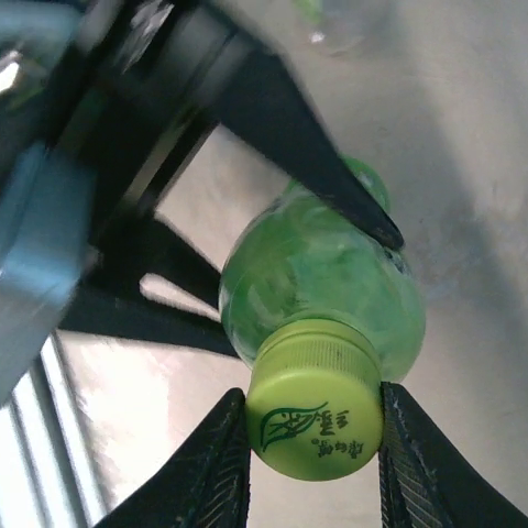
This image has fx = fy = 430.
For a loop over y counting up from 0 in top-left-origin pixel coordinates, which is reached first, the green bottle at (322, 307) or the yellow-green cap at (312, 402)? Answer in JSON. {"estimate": "the green bottle"}
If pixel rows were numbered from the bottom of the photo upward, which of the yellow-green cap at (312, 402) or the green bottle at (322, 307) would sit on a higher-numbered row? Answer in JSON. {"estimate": "the green bottle"}
